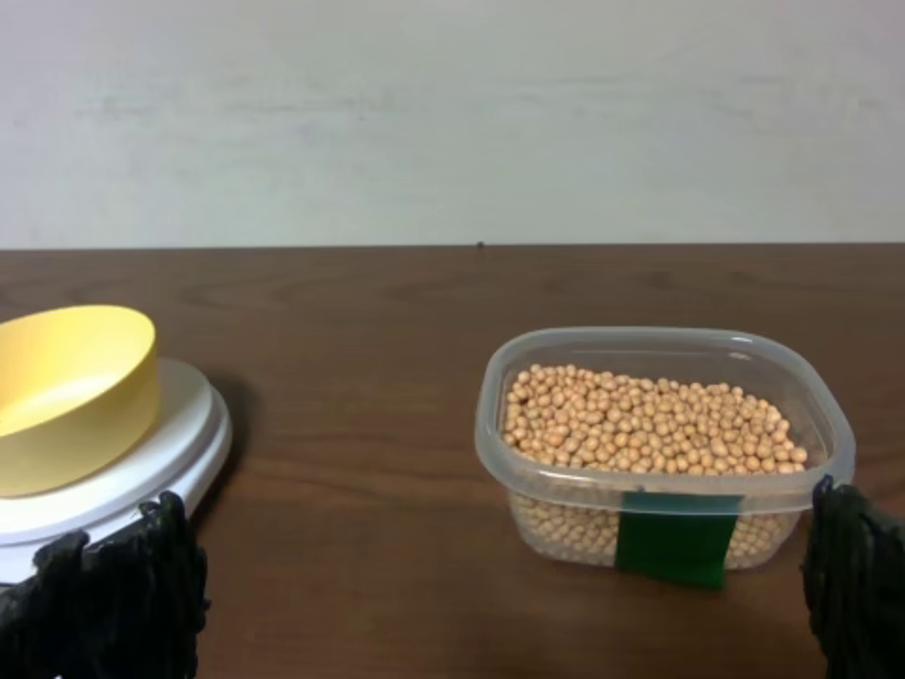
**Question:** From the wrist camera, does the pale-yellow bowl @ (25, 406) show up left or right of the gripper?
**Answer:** left

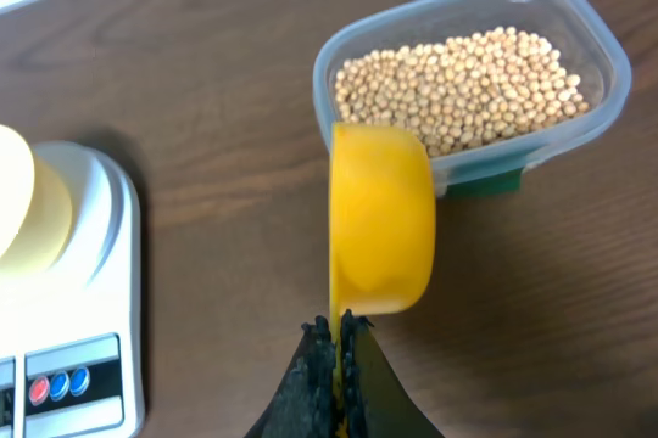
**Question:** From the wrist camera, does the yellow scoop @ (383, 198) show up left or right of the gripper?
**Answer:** right

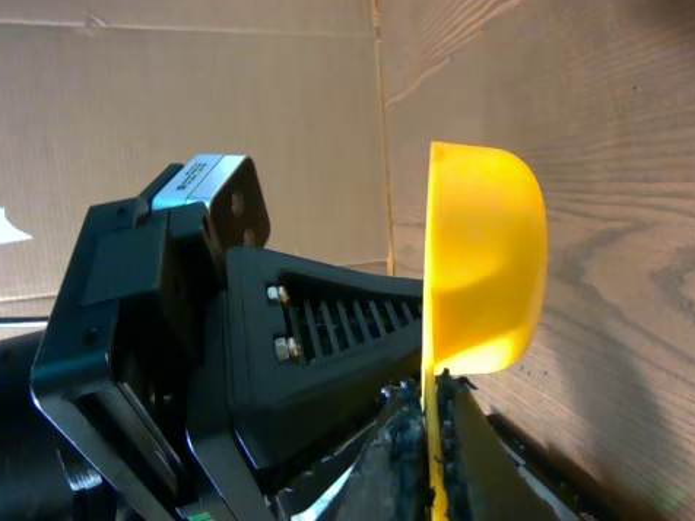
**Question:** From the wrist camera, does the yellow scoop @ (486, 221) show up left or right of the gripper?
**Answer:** right

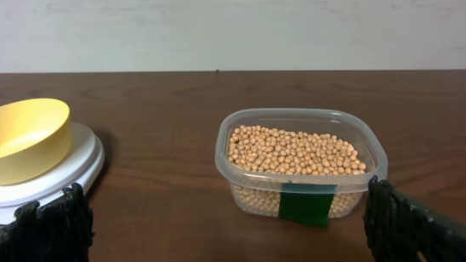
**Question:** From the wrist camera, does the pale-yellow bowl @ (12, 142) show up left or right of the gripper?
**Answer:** left

